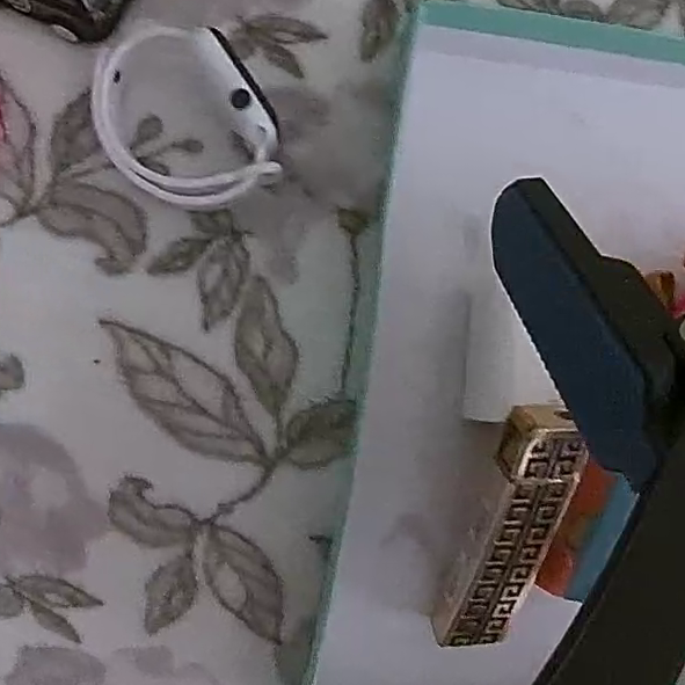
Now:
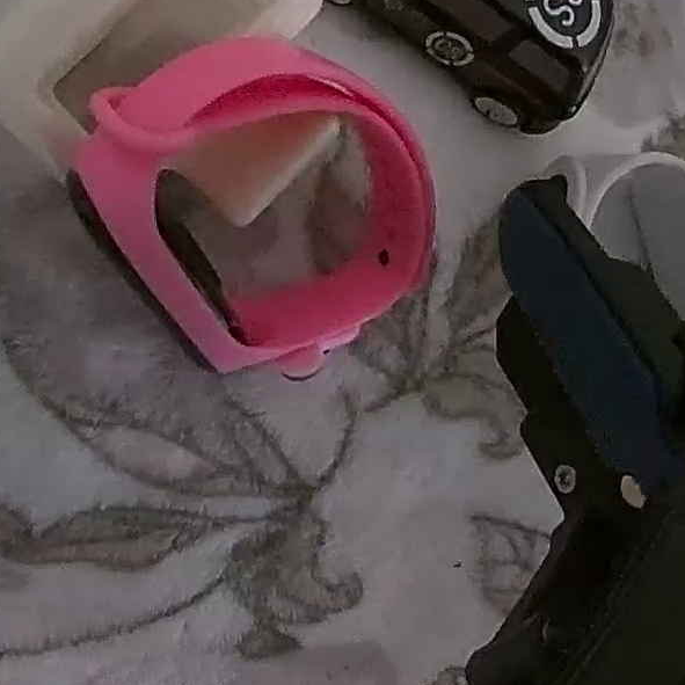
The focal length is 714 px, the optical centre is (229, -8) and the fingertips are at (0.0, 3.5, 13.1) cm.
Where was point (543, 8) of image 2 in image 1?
out of view
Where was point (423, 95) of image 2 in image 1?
[23, 34]
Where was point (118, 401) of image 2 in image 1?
out of view
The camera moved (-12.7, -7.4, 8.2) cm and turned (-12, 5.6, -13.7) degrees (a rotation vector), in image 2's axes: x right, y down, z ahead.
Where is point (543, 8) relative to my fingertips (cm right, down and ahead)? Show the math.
Match in image 1: out of view, so can't triangulate
Estimated depth ~ 12.1 cm
Right of the camera ~ 5.7 cm
Down from the camera ~ 0.3 cm
Offset = (right, down, depth) - fingertips = (5.7, 0.3, 12.1) - (0.0, 3.5, 13.1) = (5.7, -3.2, -1.0) cm
Is that point where the fingertips would close? no
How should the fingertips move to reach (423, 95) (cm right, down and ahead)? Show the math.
Match in image 1: (23, 34)
Lens distortion: small
With the camera's turn undone = (23, 34) rotated by (12, -5.6, 13.7) degrees = (-45, -178)
Disparity in x = -45 - 423 = -468 px
Pixels from centre = -45 - 229 = -274 px
Depth = (focal length * move right - pixels from centre * move ahead) / disparity = (714 * (-12.7) - (-274) * 8.2) / (-468) = (-9067.8 - (-2246.8)) / (-468) = -6821 / (-468) = 14.6 cm
Right of the camera ~ 4.1 cm
Down from the camera ~ 2.2 cm
Offset = (right, down, depth) - fingertips = (4.1, 2.2, 14.6) - (0.0, 3.5, 13.1) = (4.1, -1.3, 1.5) cm
Is that point where the fingertips would close? no
